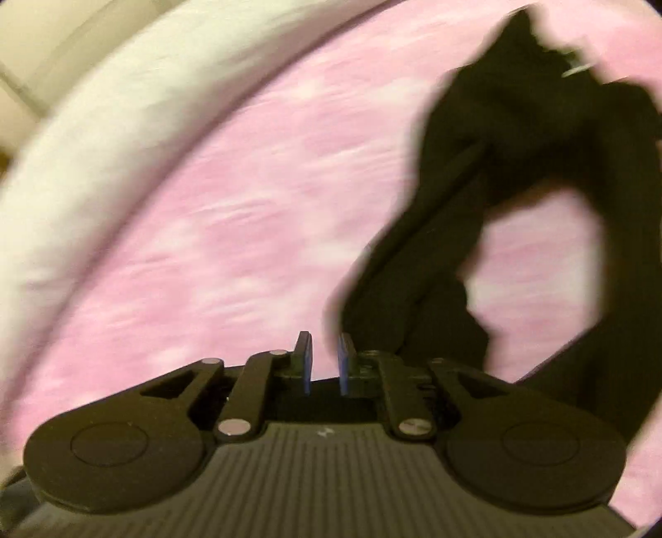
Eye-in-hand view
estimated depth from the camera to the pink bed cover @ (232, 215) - 33 cm
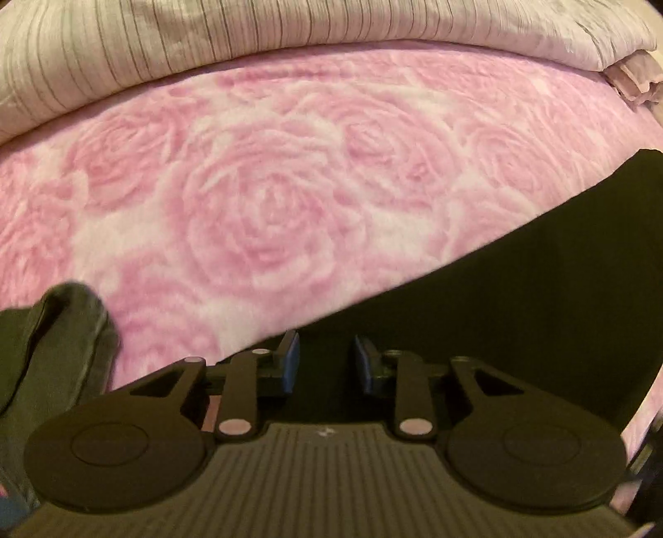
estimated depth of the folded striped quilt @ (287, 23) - 21 cm
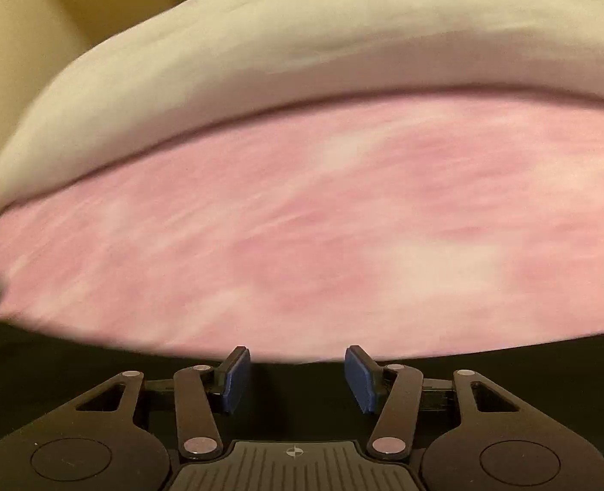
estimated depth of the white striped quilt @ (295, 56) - 26 cm
